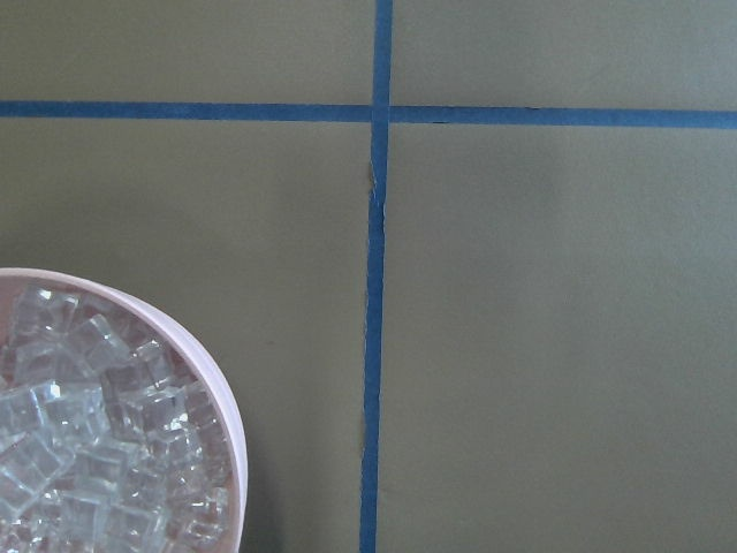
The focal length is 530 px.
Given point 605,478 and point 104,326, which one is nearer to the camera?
point 104,326

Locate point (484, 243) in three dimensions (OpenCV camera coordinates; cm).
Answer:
(6.8, -1.9, 31.9)

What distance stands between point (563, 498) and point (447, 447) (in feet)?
0.25

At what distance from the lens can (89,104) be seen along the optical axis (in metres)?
0.33

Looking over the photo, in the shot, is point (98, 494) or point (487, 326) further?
point (487, 326)

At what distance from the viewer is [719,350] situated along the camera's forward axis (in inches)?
12.45

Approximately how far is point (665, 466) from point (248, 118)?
32.7 centimetres

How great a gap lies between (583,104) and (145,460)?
12.20 inches

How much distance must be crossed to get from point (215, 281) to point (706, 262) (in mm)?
294

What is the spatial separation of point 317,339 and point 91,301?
12.5cm

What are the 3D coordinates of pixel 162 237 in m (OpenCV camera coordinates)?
(-0.126, -0.023, 0.325)

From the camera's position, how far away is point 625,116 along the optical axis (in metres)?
0.31

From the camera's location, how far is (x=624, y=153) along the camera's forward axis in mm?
314

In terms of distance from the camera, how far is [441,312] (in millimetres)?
321

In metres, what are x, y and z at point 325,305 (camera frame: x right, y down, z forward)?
(-0.027, 0.019, 0.323)

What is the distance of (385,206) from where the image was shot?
1.051 feet

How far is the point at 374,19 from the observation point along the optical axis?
31.7 centimetres

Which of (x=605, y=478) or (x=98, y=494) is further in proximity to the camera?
(x=605, y=478)

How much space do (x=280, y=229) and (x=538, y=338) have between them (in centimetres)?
16.8

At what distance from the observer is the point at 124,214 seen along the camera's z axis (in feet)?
1.07

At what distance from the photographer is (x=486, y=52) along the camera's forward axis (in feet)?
1.03
